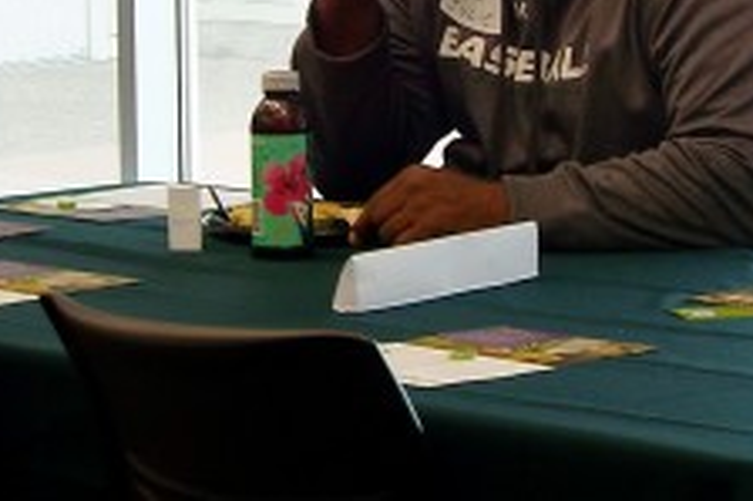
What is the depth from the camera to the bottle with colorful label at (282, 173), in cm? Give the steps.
Edge pixels: (279, 70), (282, 255)
Actual size across the view ≈ 20.2 cm
Size in pixels = √((282 − 279)² + (255 − 70)²) = 185 px
Focal length ≈ 3110 px
Depth = focal length × actual size / size in pixels = 3110 × 20.2 / 185 = 339.6 cm
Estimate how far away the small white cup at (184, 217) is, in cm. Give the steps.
Edge pixels: (184, 183), (184, 252)
Actual size across the view ≈ 7.8 cm
Size in pixels = 252 − 183 = 69 px
Depth = focal length × actual size / size in pixels = 3110 × 7.8 / 69 = 351.6 cm
